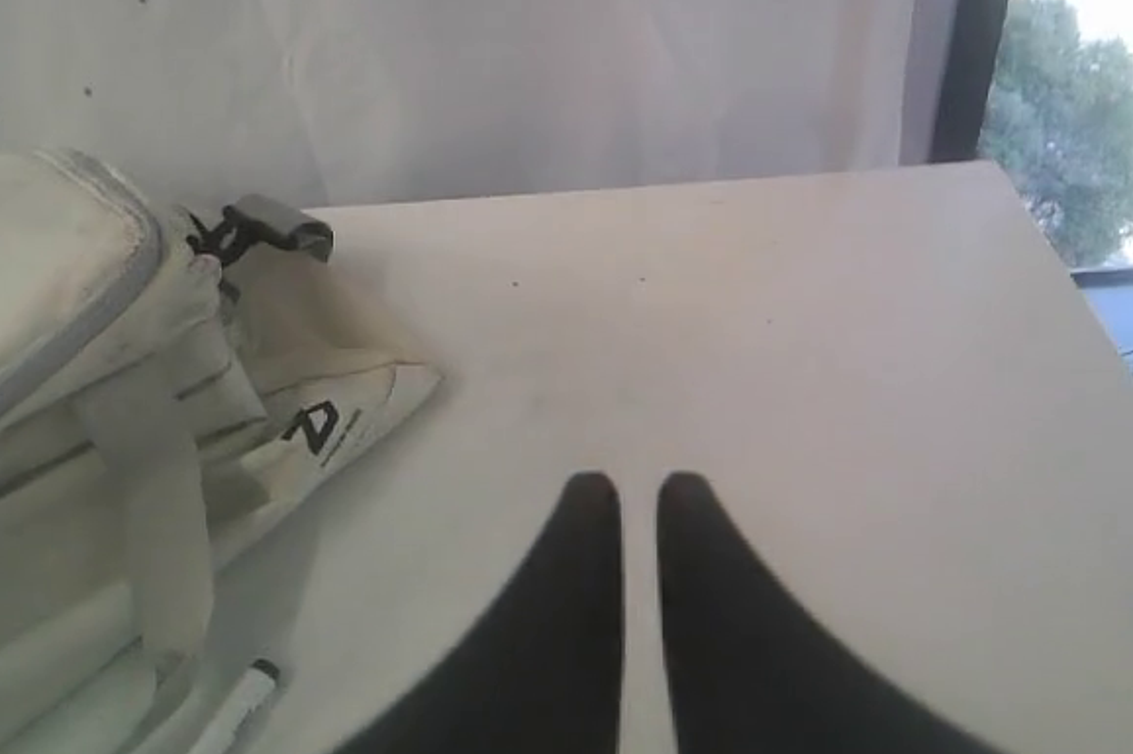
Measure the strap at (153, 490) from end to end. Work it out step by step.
True span: about 12.8 cm
Edge pixels: (119, 372), (199, 647)
Apparent span = sqrt((199 - 119)^2 + (647 - 372)^2) = 286 px
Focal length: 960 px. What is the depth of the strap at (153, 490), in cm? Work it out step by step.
Distance from the camera = focal length * true span / apparent span = 960 * 12.8 / 286 = 43.0 cm
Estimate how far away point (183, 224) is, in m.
0.50
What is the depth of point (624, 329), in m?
0.60
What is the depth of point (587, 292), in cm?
63.4
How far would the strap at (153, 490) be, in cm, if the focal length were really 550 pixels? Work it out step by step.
Distance from the camera = focal length * true span / apparent span = 550 * 12.8 / 286 = 24.6 cm
